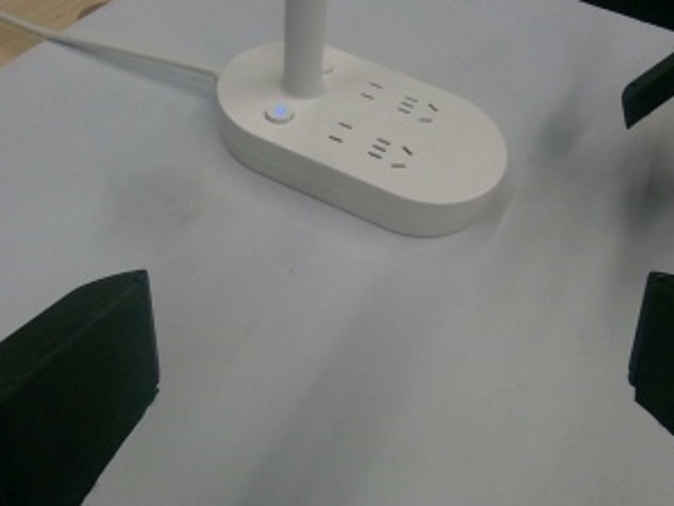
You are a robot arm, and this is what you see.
[request] Say the depth of the small round lit button at (x=282, y=114). Answer in a sentence.
[reply] The distance between the lens and the small round lit button at (x=282, y=114) is 28.1 centimetres.
[request] How far is the spot at pixel (x=289, y=57) from where the picture was taken? Answer in a sentence.
[reply] Along the camera's viewing axis, the spot at pixel (x=289, y=57) is 27.4 centimetres out.
[request] Which one is deeper in the image, the spot at pixel (x=652, y=180) or the white upright stem at (x=305, y=35)? Answer in a sentence.
[reply] Of the pair the white upright stem at (x=305, y=35) and the spot at pixel (x=652, y=180), the one farther out is the spot at pixel (x=652, y=180).
[request] Camera-wise, the spot at pixel (x=194, y=243) or the spot at pixel (x=141, y=459), which is closer? Answer in a sentence.
[reply] Out of the spot at pixel (x=194, y=243) and the spot at pixel (x=141, y=459), closest to the camera is the spot at pixel (x=141, y=459).
[request] Let me know whether the spot at pixel (x=110, y=150) is farther from the camera than 70 centimetres. Reply YES or NO.
[reply] NO
[request] Camera distance of the spot at pixel (x=647, y=253)? Answer in a sentence.
[reply] In this image, the depth of the spot at pixel (x=647, y=253) is roughly 29.0 centimetres.
